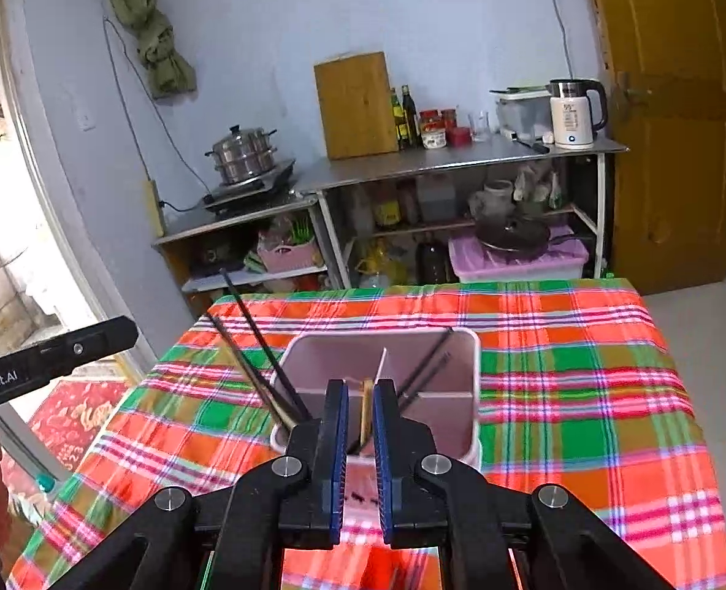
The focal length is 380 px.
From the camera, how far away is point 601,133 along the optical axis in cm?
112.0

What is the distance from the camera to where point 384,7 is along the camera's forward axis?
124.8 centimetres

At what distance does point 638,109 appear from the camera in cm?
99.3

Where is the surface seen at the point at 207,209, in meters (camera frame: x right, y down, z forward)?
(-0.605, -0.334, 1.360)

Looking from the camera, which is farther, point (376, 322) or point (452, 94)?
point (452, 94)

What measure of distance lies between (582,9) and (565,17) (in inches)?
4.15

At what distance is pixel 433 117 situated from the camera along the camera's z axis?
1437mm

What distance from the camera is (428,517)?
2.59 inches

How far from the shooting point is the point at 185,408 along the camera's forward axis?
46.0cm

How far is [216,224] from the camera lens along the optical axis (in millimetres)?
1329

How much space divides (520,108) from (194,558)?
1.518 metres

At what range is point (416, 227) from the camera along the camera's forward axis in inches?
62.54

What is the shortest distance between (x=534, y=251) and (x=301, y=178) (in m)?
0.925

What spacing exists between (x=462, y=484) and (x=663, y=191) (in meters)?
1.677

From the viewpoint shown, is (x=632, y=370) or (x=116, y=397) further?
(x=116, y=397)

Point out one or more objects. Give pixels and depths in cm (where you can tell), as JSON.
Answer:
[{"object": "wooden chopstick", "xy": [367, 407]}, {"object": "holder", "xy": [378, 364], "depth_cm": 30.5}]

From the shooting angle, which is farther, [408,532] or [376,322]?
[376,322]

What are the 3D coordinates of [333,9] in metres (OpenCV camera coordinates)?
(-0.118, -1.222, 1.274)
